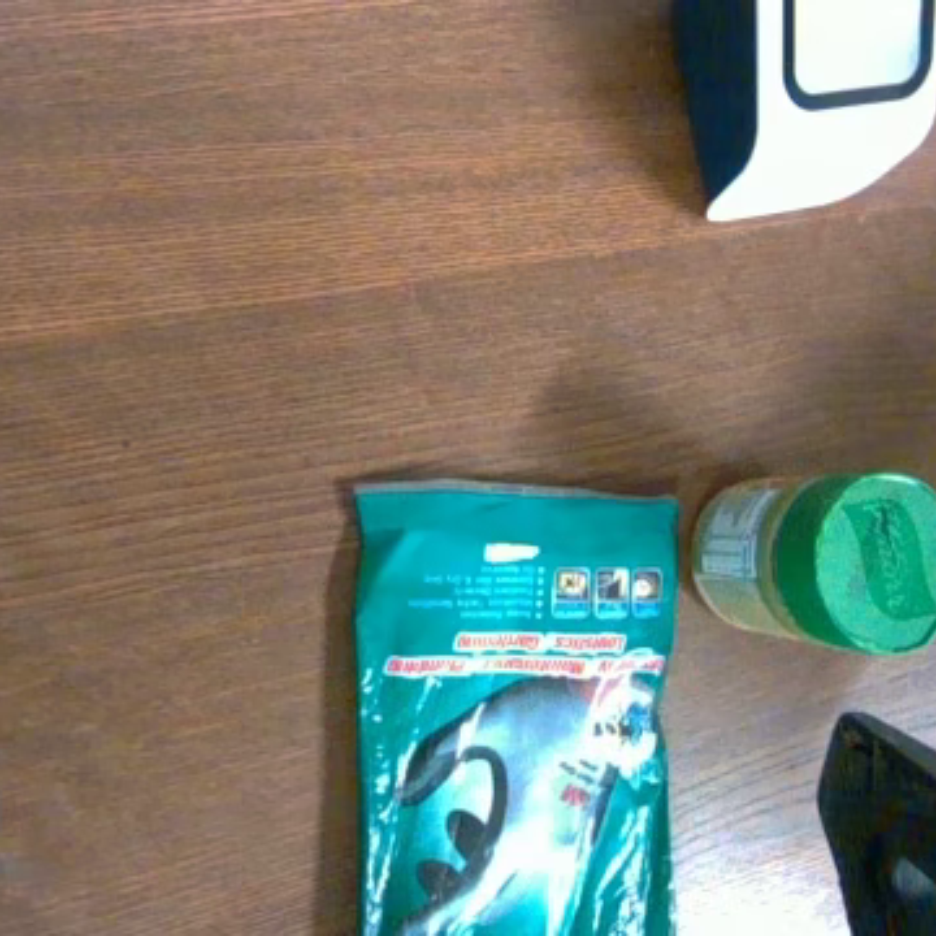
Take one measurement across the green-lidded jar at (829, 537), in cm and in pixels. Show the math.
Actual size ≈ 6.2 cm
Opposite edges: (829, 477), (829, 646)
Size in pixels = 646 − 477 = 169 px
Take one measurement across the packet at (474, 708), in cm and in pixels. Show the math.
Actual size ≈ 12.4 cm
Opposite edges: (360, 708), (656, 708)
Size in pixels = 656 − 360 = 296 px
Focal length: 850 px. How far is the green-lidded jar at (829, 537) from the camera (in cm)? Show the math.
Distance = focal length × actual size / size in pixels = 850 × 6.2 / 169 = 31.2 cm
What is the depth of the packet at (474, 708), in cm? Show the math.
Distance = focal length × actual size / size in pixels = 850 × 12.4 / 296 = 35.6 cm
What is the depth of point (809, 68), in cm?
32.7
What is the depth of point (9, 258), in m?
0.321
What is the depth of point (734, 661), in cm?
38.2
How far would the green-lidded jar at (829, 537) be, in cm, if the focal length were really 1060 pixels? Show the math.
Distance = focal length × actual size / size in pixels = 1060 × 6.2 / 169 = 38.9 cm
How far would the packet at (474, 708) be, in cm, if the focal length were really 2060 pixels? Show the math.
Distance = focal length × actual size / size in pixels = 2060 × 12.4 / 296 = 86.3 cm
